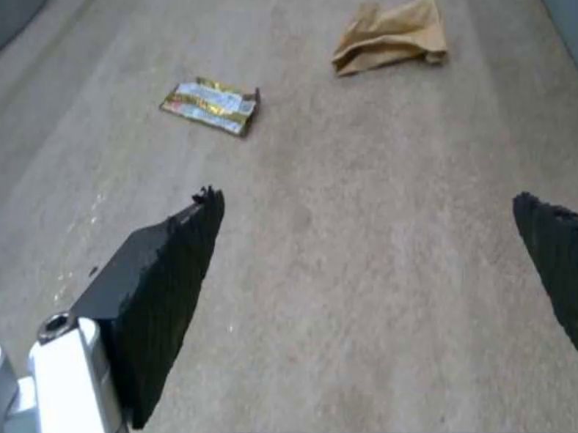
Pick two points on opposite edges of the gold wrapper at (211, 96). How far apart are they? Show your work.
Real size ≈ 7.6 cm
Edges: (203, 123), (217, 82)
Size in the image = √((217 − 203)² + (123 − 82)²) = 43 px
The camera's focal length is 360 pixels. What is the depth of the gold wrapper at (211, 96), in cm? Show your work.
Depth = focal length × real size / size in the image = 360 × 7.6 / 43 = 63.6 cm
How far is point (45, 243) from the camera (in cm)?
50.5
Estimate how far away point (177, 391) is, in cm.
36.0
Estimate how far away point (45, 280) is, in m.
0.467
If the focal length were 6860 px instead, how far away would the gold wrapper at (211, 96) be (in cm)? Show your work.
Depth = focal length × real size / size in the image = 6860 × 7.6 / 43 = 1212.5 cm
